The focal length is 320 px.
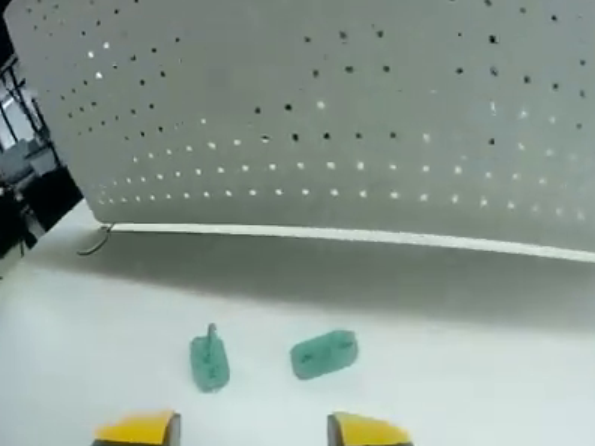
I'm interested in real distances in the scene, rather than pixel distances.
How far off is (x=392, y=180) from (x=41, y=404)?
0.360 m

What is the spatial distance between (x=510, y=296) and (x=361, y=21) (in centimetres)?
22.6

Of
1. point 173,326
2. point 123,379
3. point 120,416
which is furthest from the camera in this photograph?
point 173,326

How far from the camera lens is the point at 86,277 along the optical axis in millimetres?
322

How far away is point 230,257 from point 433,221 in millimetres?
191

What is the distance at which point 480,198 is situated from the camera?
0.753ft

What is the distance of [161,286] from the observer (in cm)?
28.4

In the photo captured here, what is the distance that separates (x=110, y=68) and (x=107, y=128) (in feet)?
0.240

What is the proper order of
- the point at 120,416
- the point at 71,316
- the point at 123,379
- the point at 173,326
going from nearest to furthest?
the point at 120,416 < the point at 123,379 < the point at 173,326 < the point at 71,316

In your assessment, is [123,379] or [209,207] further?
[209,207]

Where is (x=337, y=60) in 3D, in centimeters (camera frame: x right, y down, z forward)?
(3.1, -11.4, 20.2)

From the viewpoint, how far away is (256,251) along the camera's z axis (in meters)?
0.303

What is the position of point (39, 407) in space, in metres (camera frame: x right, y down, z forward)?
(-0.222, 0.157, 0.174)

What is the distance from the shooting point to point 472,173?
8.66 inches

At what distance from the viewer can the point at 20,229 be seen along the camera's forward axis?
599mm

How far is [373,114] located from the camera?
219 millimetres

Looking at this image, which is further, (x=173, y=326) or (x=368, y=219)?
(x=368, y=219)

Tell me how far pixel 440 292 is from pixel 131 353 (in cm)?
25.5

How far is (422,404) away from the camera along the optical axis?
0.159m

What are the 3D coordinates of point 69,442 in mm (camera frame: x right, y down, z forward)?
(-167, 162, 150)

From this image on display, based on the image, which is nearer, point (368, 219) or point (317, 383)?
point (317, 383)

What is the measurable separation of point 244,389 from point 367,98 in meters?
0.218

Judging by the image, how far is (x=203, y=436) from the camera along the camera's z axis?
15.9 cm
